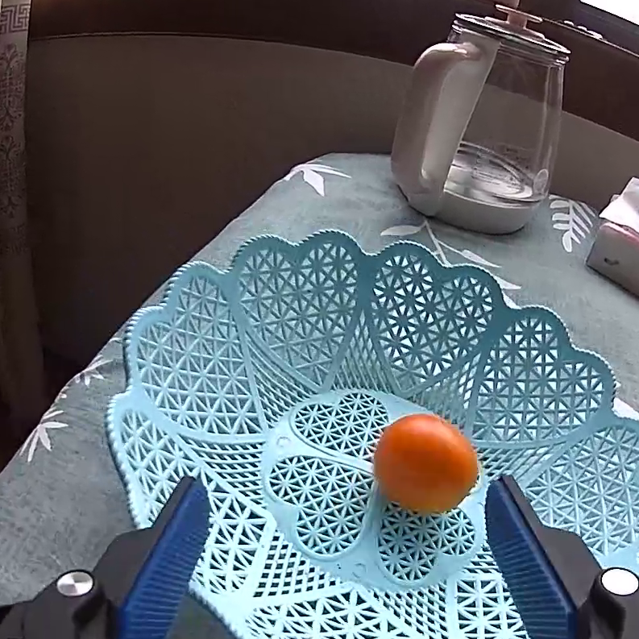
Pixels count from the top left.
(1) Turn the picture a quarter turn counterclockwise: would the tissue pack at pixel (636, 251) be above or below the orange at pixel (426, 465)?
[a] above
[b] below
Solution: [a] above
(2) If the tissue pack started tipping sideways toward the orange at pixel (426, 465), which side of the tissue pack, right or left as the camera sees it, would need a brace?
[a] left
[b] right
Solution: [a] left
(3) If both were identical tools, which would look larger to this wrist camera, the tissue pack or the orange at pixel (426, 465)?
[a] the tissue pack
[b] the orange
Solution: [b] the orange
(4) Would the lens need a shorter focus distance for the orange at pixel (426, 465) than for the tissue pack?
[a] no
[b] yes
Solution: [b] yes
